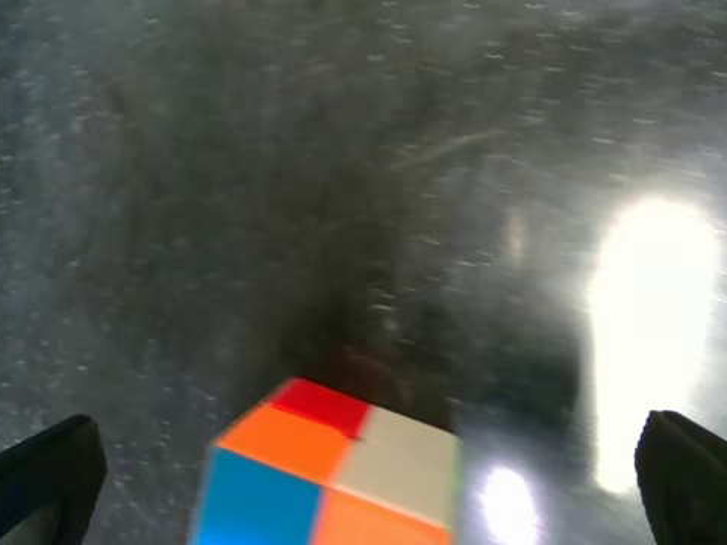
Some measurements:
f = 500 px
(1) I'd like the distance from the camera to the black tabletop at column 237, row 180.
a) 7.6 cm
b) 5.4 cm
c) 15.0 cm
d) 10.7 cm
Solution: c
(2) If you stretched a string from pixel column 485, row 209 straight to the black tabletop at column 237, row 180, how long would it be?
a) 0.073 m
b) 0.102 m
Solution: a
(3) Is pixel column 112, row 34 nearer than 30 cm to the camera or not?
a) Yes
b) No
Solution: a
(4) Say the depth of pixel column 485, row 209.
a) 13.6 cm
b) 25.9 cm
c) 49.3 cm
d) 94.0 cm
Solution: a
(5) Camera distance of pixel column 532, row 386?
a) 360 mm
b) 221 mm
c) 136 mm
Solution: c
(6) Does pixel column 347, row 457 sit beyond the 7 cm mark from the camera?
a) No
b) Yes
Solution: b
